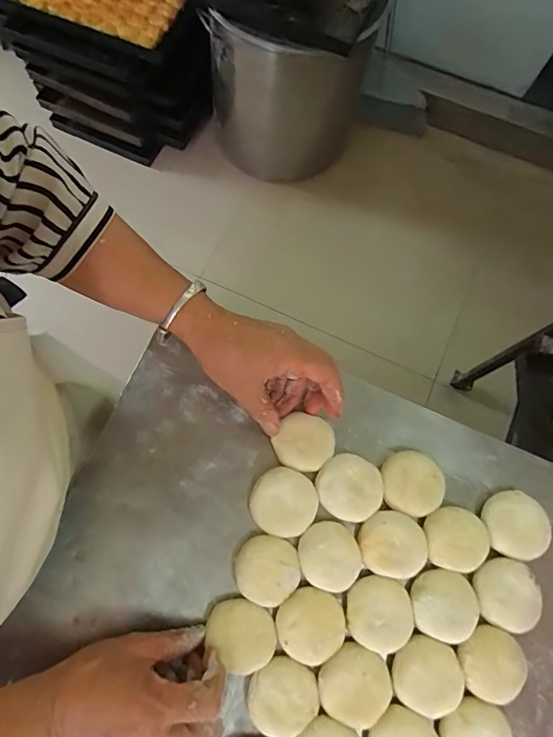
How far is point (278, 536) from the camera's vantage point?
0.420 m

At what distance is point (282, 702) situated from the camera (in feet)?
1.250

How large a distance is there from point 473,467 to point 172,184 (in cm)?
154.9

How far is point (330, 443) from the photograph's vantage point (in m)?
0.449

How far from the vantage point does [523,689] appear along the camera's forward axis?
0.418 m

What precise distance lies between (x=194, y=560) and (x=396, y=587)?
0.182 meters

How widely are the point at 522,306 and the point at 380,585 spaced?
150.4 cm

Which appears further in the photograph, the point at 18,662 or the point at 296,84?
the point at 296,84

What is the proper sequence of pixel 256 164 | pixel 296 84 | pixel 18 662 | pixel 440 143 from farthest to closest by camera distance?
1. pixel 440 143
2. pixel 256 164
3. pixel 296 84
4. pixel 18 662

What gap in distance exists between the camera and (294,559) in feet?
1.369

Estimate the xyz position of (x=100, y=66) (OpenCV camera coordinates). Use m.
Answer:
(-0.526, -0.898, 1.302)

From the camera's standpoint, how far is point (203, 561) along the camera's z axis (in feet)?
1.383

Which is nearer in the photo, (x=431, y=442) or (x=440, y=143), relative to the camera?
(x=431, y=442)

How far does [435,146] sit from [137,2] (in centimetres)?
112.3

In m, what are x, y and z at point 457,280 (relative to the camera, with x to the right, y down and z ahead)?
(0.633, -0.315, 1.703)

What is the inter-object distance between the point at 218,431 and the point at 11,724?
0.888 feet

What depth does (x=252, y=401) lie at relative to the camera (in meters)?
0.415

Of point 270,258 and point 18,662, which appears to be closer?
point 18,662

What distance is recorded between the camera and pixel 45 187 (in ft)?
1.143

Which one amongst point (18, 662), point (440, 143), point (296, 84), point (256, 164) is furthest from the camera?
point (440, 143)

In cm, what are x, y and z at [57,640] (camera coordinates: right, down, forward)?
(-19.8, 24.4, 39.3)

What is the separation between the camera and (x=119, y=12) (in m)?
1.319

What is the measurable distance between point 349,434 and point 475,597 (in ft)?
0.569
